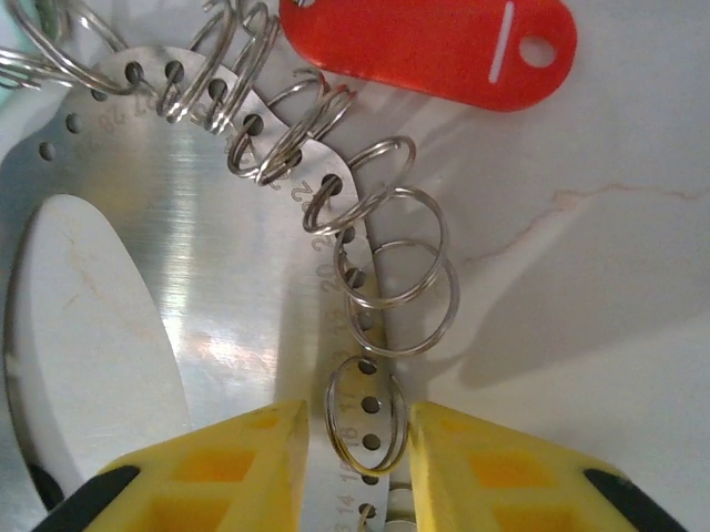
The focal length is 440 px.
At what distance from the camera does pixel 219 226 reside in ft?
0.308

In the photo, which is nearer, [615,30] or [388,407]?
[615,30]

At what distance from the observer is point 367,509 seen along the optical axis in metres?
0.106

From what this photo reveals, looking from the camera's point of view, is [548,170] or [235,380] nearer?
[548,170]

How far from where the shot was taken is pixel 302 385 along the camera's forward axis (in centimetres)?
10.0

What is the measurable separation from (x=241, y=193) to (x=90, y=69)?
4.0cm

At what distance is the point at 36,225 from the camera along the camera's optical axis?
0.102m

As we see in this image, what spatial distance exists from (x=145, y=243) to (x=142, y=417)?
0.047 metres

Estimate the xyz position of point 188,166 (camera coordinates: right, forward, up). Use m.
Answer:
(-0.035, 0.092, 0.021)

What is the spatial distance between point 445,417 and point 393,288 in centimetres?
2.7

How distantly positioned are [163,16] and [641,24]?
0.086 meters

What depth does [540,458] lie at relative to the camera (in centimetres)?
6.8

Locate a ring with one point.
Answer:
(361,416)

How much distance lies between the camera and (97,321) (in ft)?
0.349

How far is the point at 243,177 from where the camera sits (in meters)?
0.090

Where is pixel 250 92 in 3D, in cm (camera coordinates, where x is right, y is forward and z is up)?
(-2.0, 8.5, 3.4)

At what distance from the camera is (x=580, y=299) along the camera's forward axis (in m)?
0.084
